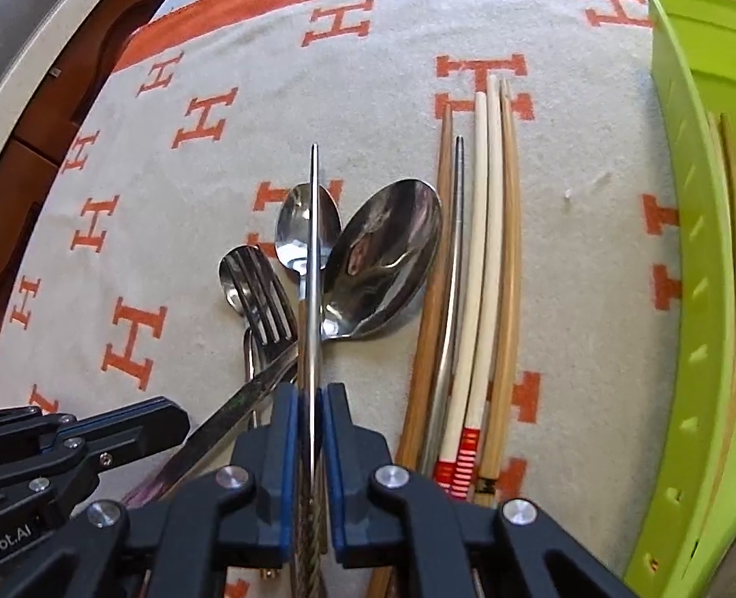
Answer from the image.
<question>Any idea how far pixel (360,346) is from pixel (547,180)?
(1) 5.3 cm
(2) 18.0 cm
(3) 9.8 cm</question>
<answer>3</answer>
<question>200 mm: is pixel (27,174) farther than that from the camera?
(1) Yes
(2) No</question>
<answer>1</answer>
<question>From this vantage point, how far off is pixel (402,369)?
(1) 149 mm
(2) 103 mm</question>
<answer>1</answer>
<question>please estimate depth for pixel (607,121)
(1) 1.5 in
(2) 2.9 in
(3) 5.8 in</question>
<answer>3</answer>
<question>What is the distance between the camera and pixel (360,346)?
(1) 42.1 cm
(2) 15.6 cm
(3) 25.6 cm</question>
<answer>2</answer>
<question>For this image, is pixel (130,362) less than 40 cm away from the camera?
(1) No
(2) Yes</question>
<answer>2</answer>
